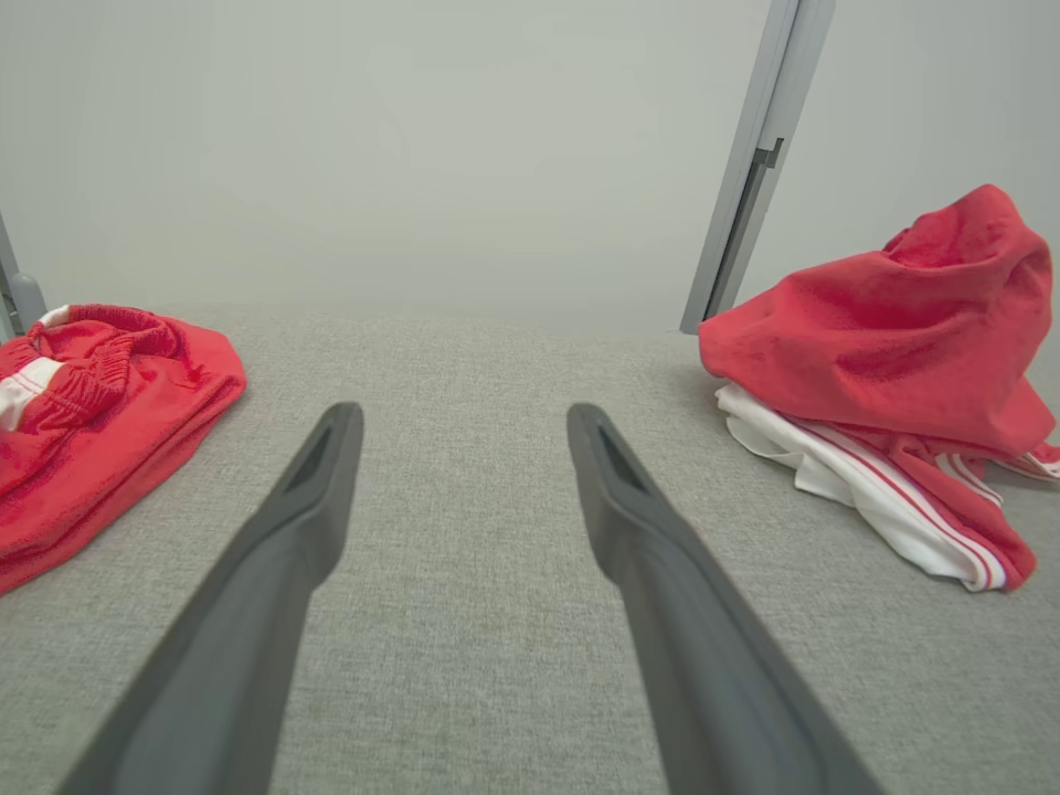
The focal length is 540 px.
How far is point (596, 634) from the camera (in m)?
0.20
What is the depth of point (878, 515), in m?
0.25
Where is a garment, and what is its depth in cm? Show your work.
Location: (872, 357)
Endpoints: (851, 257), (1003, 588)
Size in pixels = sqrt((1003 - 851)^2 + (588 - 257)^2) = 364 px
Actual size: about 15.9 cm
Distance from the camera = focal length * actual size / size in pixels = 540 * 15.9 / 364 = 23.6 cm
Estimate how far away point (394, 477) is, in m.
0.27
